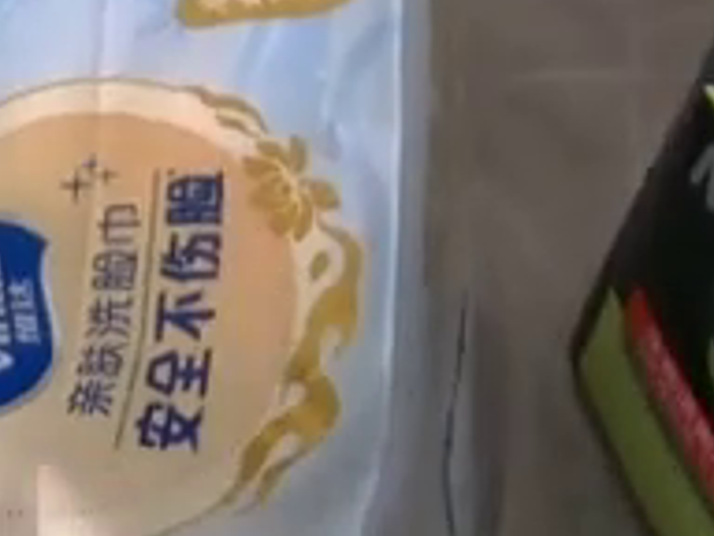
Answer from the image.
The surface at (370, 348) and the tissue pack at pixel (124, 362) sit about 2.7 centimetres from each other.
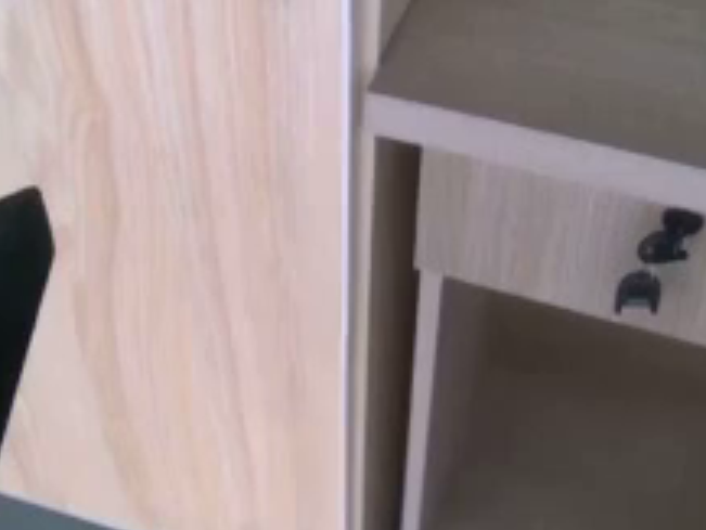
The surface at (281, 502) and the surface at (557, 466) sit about 30.6 centimetres from each other.
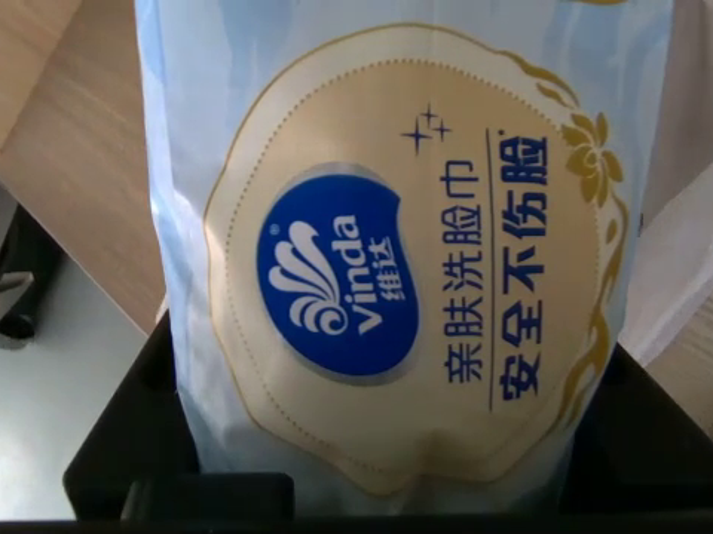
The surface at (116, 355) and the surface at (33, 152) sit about 87.0 centimetres from each other.
